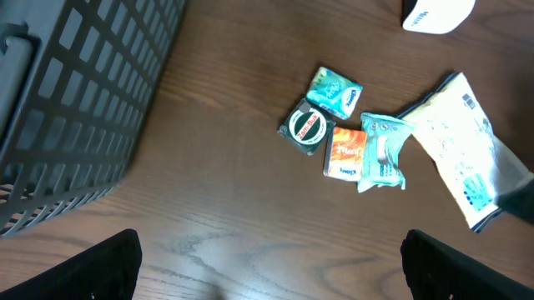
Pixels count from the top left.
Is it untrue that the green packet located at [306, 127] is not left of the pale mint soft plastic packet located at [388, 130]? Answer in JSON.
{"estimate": "yes"}
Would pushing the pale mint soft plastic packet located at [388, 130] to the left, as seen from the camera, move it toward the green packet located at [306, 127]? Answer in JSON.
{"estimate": "yes"}
